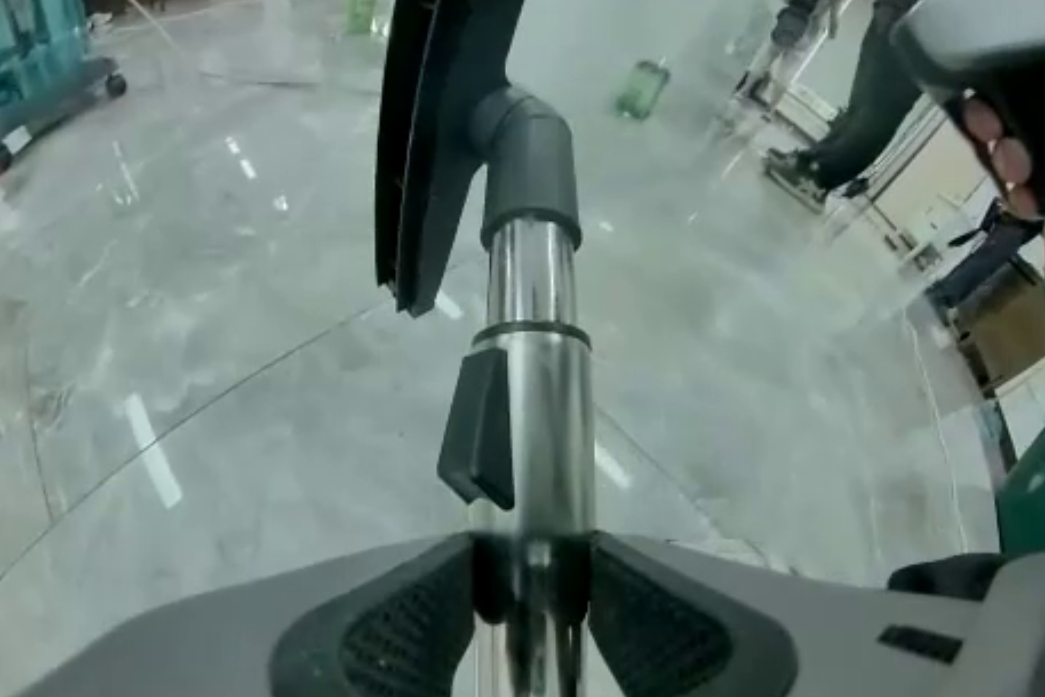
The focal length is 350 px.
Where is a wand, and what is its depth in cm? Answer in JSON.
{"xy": [538, 387], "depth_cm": 10.3}
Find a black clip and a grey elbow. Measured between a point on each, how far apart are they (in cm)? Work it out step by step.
Black clip: pixel (483, 433), depth ≈ 9.8 cm
Grey elbow: pixel (529, 181), depth ≈ 11.2 cm
Gap in the image plane ≈ 8.5 cm
Depth gap = 11.2 − 9.8 = 1.4 cm
Straight-line distance = √(gap in the image plane² + depth gap²) = √(8.5² + 1.4²) = 8.6 cm
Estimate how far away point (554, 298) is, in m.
0.111
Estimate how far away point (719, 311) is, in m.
0.417
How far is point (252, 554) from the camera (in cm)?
15.8
